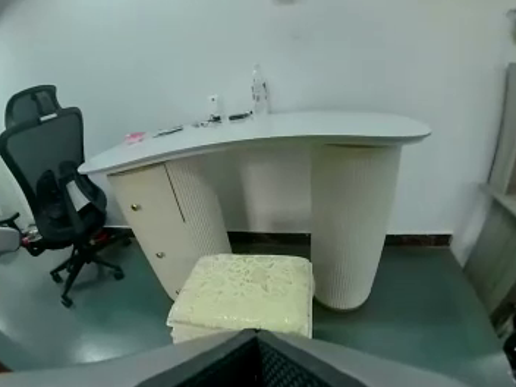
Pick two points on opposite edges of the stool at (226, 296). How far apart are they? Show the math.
Physical size ≈ 35.9 cm
Edges: (176, 299), (313, 293)
Size in the image = √((313 - 176)² + (299 - 293)²) = 137 px
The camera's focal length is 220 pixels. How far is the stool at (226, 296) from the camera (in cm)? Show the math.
Depth = focal length · physical size / size in the image = 220 · 35.9 / 137 = 57.6 cm
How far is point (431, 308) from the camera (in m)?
0.862
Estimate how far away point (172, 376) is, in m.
0.064
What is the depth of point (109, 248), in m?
1.512
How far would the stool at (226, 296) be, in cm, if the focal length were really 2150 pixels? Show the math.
Depth = focal length · physical size / size in the image = 2150 · 35.9 / 137 = 563.4 cm
